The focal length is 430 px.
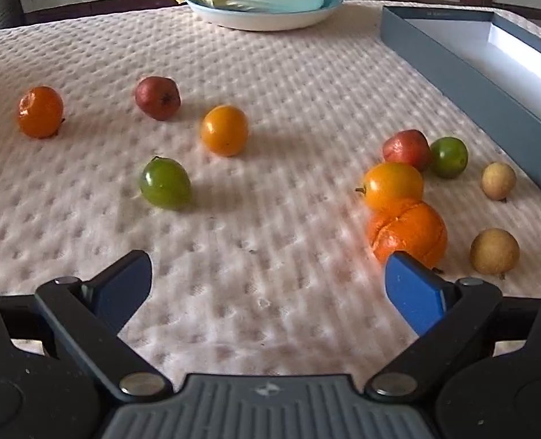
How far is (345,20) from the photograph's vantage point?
506mm

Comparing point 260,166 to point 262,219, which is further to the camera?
point 260,166

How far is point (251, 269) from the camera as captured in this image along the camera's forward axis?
20.9 centimetres

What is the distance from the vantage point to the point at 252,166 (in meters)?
0.271

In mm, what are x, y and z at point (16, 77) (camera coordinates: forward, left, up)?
(369, 266, 139)

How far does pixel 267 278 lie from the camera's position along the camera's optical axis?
20.5 cm

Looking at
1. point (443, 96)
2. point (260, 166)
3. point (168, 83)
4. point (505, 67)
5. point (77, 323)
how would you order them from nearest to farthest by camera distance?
point (77, 323)
point (260, 166)
point (168, 83)
point (443, 96)
point (505, 67)

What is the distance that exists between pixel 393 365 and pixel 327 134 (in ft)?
0.821

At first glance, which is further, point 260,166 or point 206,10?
point 206,10

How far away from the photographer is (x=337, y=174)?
26.7 centimetres

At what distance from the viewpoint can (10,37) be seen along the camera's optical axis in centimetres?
46.6

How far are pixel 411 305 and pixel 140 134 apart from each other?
9.42 inches

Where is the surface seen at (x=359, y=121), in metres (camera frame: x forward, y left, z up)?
(0.317, -0.068, 0.075)

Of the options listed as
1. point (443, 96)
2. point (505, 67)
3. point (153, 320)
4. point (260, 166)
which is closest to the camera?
point (153, 320)

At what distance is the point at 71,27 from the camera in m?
0.485

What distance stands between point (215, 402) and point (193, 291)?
0.143m

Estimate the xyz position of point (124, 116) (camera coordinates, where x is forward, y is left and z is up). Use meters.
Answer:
(0.315, 0.116, 0.079)

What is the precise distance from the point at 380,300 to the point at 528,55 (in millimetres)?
405

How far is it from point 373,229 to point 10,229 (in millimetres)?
203

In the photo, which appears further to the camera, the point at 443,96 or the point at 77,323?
the point at 443,96

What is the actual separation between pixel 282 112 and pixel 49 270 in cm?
20.8

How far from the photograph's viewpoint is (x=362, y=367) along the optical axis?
165 mm

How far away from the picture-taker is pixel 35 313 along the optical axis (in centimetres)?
8.7
